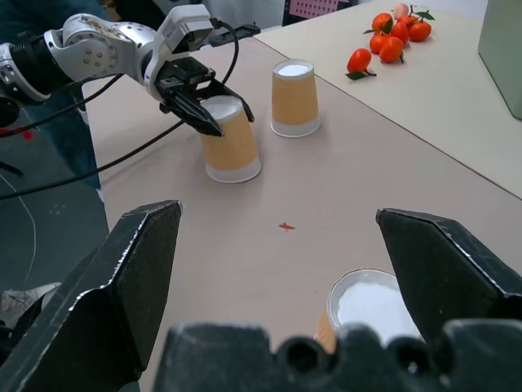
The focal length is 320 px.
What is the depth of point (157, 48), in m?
0.35
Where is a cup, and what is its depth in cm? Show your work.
Position in the image: (232, 162)
Endpoints: (221, 95), (235, 182)
Apparent size = √((235 - 221)² + (182 - 95)²) = 88 px
Actual size ≈ 10.6 cm
Distance = focal length · actual size / apparent size = 320 · 10.6 / 88 = 38.5 cm
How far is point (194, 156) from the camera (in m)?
0.46
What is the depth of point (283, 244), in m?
0.33
